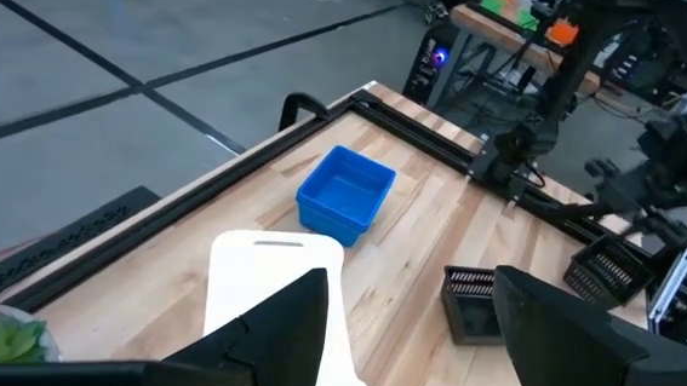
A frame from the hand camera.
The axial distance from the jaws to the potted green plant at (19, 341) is 131 mm.
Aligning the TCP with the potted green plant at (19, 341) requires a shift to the left.
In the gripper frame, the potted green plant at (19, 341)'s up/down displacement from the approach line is 122 mm down.
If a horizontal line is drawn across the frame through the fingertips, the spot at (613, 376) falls below it.
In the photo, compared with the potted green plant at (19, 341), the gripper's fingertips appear higher.
